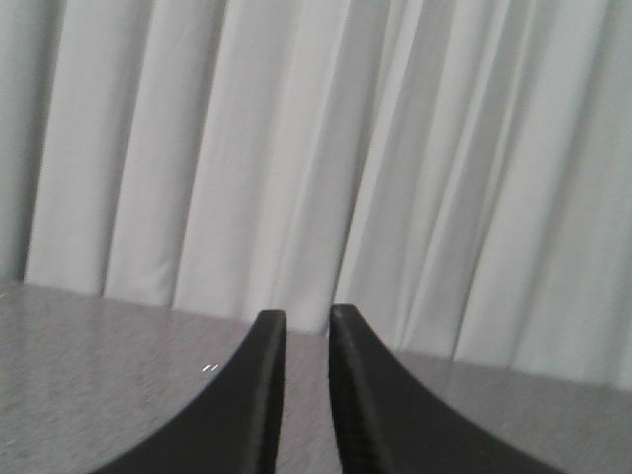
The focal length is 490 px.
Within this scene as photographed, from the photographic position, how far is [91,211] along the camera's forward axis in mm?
817

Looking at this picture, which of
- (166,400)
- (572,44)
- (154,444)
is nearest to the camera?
(154,444)

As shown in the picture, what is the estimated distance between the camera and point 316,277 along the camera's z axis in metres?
0.843

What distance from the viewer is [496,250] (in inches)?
32.44

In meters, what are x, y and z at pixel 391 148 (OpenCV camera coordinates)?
(0.141, -0.109, 0.789)

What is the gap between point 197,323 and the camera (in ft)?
2.643

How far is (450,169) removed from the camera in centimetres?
80.0

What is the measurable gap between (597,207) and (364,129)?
0.416 meters

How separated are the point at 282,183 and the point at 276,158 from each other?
0.042 meters

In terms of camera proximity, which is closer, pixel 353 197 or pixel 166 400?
pixel 166 400

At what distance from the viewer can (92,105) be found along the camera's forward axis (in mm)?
787

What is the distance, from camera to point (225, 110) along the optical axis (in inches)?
31.03

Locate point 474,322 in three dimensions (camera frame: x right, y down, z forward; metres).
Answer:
(0.294, 0.183, 0.848)

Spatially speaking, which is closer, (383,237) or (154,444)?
(154,444)

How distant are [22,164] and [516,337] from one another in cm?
89.7

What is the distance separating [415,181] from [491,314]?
26.5cm

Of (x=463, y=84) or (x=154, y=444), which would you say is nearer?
(x=154, y=444)

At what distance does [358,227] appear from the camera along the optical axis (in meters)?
0.811

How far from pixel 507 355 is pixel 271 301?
42.2cm

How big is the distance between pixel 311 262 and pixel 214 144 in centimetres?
25.4

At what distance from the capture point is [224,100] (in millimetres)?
786

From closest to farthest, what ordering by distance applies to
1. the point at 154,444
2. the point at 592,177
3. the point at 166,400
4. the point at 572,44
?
1. the point at 154,444
2. the point at 166,400
3. the point at 572,44
4. the point at 592,177

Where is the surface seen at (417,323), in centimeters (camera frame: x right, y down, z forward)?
(19.6, 18.6, 85.0)
